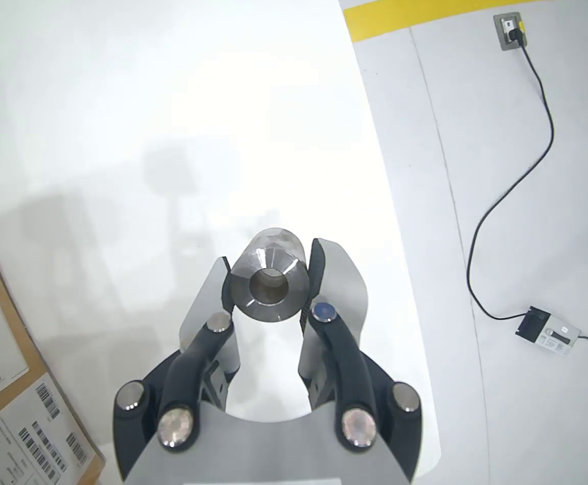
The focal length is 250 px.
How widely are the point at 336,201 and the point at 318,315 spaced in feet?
0.462

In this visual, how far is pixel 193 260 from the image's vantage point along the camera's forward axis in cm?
20.1

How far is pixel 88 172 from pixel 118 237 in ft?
0.179

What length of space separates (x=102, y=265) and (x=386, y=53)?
0.939m

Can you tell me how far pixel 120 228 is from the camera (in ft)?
0.612

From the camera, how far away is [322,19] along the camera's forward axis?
0.181 metres

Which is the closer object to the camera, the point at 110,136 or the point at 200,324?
the point at 200,324

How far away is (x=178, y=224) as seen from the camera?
0.635ft

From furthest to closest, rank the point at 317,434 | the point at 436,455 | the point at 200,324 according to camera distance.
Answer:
1. the point at 436,455
2. the point at 200,324
3. the point at 317,434

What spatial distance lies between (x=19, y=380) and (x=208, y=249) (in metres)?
0.186

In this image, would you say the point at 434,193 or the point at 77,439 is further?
the point at 434,193

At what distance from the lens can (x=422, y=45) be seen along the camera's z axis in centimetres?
77.3

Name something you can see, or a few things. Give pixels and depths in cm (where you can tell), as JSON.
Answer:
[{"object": "cable", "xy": [518, 182]}, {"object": "white table", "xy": [164, 131], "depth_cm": 17.9}, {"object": "metal cylinder", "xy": [269, 285], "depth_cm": 10.6}]

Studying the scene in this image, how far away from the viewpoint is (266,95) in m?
0.186

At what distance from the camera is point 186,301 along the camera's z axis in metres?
0.207

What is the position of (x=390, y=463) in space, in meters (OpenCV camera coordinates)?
(0.022, 0.049, 0.053)

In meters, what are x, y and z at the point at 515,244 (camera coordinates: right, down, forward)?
(0.805, 0.011, 0.899)

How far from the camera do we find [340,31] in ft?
0.606
